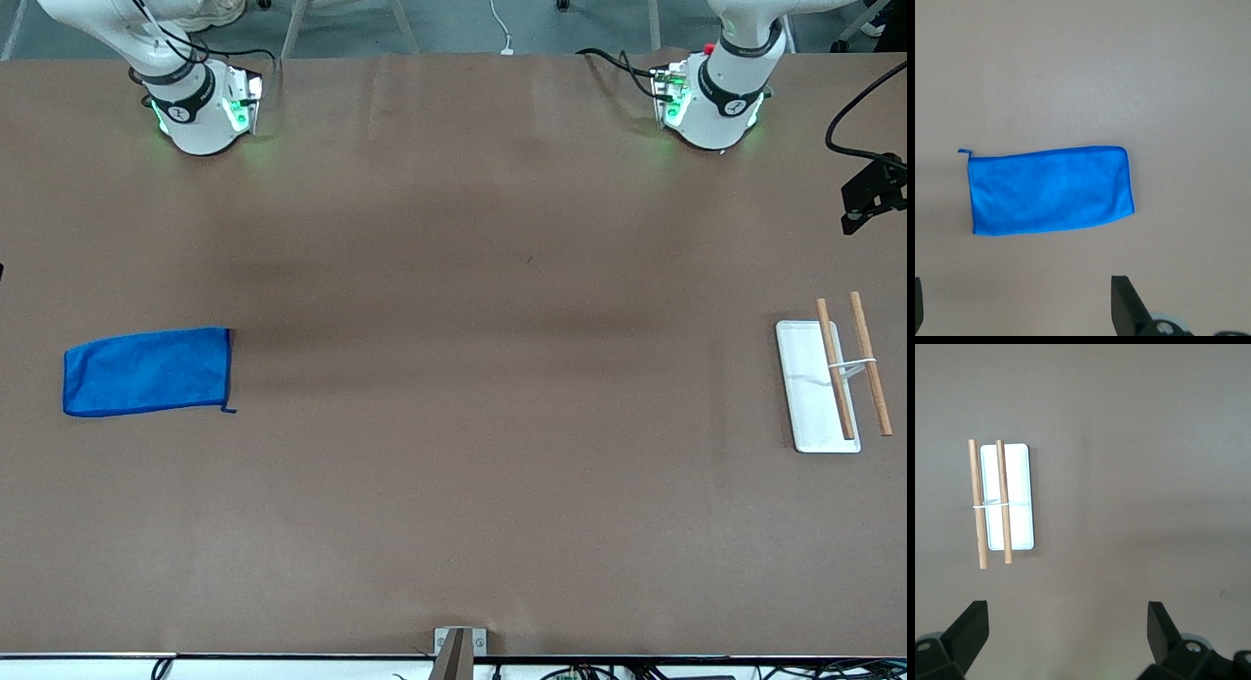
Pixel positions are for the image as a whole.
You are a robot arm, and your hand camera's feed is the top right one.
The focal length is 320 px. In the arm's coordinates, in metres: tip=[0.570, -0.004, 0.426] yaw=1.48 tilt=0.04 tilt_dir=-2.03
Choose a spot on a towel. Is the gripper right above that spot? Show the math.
Towel: at (1052, 189)
Spot straight below the gripper: (1038, 174)
Offset right in the image ≈ 0.026 m
Offset up in the image ≈ -0.029 m
Image right, in the arm's axes = (cos(yaw), sin(yaw)) = (cos(1.48), sin(1.48)) = (0.091, 0.996)
Image up, in the arm's axes = (-sin(yaw), cos(yaw)) = (-0.996, 0.091)
Move = offset right × image right + offset up × image up = 0.026 × (0.091, 0.996) + (-0.029) × (-0.996, 0.091) = (0.031, 0.023) m
Goal = tip + move = (0.570, -0.004) + (0.031, 0.023) = (0.601, 0.019) m
Length of the move = √(0.031² + 0.023²) = 0.039 m
Lined up (within 0.02 m)? 0.039 ≥ 0.02, so no
